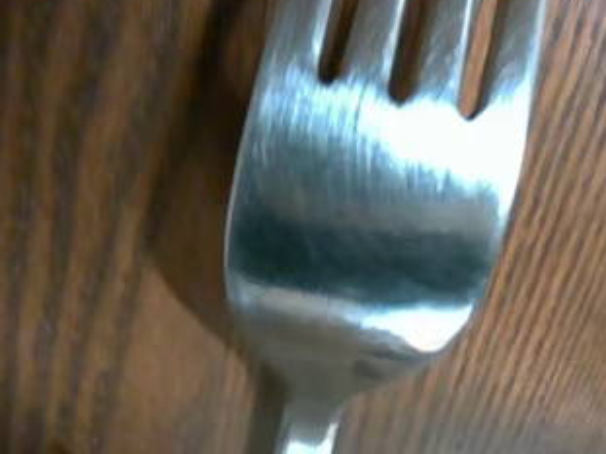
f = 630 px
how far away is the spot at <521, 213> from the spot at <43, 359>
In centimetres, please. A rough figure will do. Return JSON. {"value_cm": 7}
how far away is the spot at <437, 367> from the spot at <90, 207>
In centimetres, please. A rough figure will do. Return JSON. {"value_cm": 5}
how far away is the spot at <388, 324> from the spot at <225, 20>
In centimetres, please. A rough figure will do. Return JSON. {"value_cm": 4}
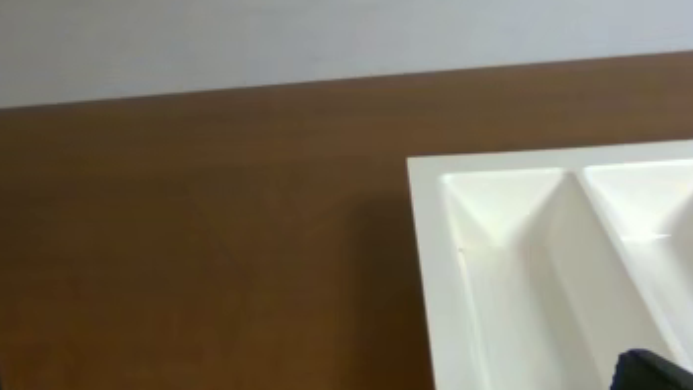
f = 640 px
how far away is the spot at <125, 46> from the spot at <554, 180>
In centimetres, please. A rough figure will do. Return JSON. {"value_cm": 42}
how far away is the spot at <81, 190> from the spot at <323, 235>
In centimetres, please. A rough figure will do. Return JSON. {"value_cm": 20}
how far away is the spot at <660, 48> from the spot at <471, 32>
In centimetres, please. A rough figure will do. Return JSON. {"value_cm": 18}
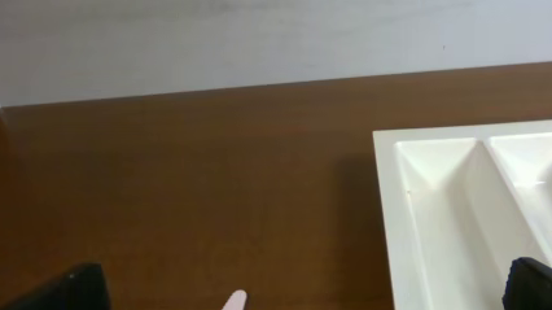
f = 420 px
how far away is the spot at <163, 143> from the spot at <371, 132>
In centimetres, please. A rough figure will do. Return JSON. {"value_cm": 25}
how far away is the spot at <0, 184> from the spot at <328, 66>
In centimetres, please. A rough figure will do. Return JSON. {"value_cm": 43}
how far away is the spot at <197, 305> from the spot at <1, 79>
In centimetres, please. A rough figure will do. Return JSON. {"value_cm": 55}
